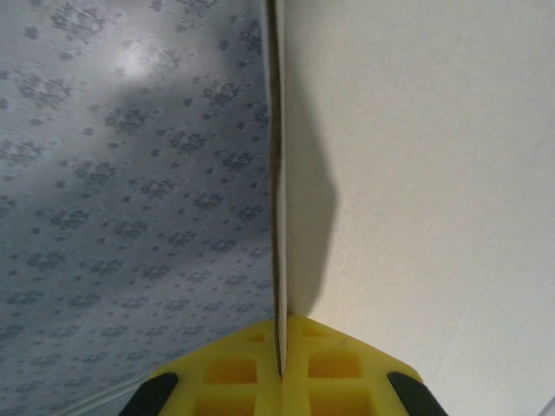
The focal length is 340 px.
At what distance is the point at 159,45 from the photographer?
15.67 inches

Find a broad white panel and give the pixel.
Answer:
[416,173]

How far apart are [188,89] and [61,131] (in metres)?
0.164

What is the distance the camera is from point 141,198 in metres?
0.515

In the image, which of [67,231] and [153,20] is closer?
[153,20]

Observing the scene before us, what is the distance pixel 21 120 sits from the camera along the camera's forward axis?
0.388 meters

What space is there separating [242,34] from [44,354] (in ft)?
2.201

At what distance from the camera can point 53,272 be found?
53.2 cm

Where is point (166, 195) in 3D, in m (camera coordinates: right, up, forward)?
(-0.175, 0.020, 0.530)

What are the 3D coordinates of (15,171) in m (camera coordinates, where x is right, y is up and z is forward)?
(-0.330, 0.047, 0.419)

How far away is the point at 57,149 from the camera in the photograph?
1.389ft

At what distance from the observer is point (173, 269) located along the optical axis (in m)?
0.635

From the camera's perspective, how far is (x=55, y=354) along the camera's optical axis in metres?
0.644

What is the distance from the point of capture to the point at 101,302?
24.09 inches

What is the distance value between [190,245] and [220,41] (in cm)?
35.0

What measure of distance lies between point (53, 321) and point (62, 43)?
0.476m

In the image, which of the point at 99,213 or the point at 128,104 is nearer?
the point at 128,104

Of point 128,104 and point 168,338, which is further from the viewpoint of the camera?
point 168,338

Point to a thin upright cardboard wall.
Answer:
(279,261)
